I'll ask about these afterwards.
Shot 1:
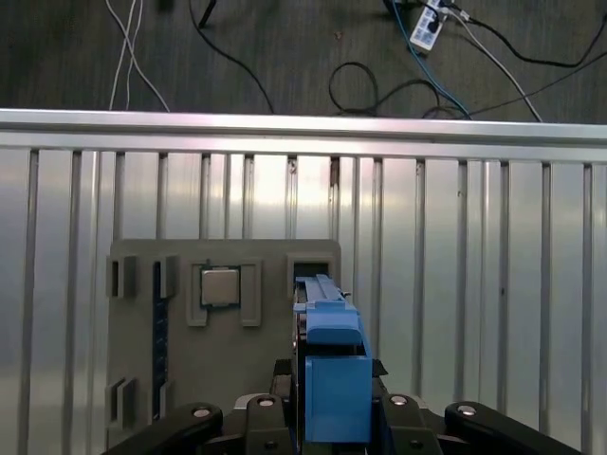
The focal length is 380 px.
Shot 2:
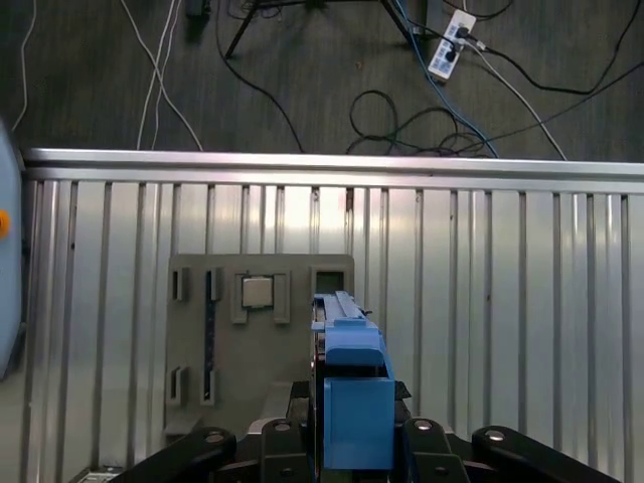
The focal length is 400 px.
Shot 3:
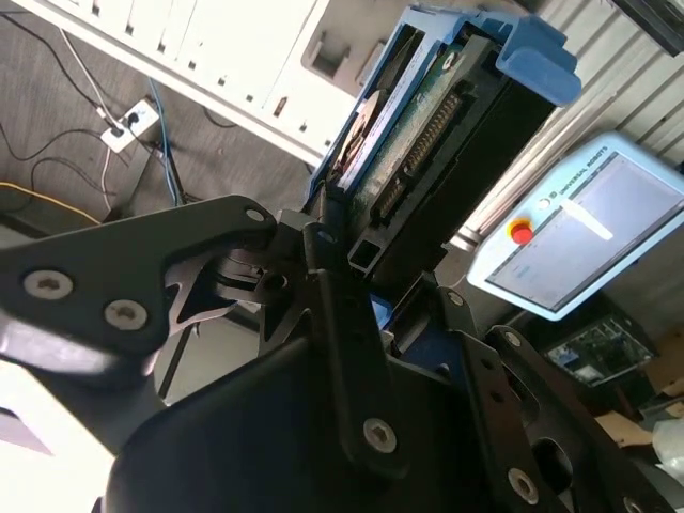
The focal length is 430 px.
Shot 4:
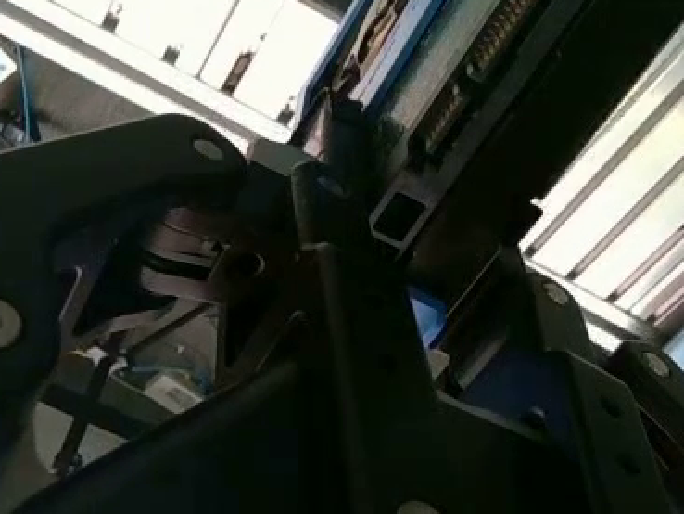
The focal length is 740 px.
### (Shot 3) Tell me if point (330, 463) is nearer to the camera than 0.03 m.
No

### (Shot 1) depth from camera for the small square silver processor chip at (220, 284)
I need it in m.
0.326 m

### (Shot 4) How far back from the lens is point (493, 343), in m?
0.124 m

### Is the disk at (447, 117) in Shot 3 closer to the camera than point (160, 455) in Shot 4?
No

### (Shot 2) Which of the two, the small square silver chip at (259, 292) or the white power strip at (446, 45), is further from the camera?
The white power strip

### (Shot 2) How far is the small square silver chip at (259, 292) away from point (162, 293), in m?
0.114 m

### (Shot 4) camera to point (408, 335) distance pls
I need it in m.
0.089 m

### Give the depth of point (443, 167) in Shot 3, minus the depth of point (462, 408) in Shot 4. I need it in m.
0.022 m

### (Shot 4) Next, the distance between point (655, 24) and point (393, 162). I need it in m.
0.047 m

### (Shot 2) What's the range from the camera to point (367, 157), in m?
0.458 m

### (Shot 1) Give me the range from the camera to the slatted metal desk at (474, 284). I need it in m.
0.348 m

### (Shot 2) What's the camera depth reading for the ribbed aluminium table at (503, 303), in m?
0.452 m

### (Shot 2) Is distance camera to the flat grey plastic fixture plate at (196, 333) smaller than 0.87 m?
Yes

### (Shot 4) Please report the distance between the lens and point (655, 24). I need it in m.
0.105 m

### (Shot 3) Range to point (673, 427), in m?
2.004 m

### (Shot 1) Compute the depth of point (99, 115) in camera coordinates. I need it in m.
0.346 m

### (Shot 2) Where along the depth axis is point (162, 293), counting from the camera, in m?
0.452 m

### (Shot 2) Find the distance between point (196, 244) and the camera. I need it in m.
0.455 m

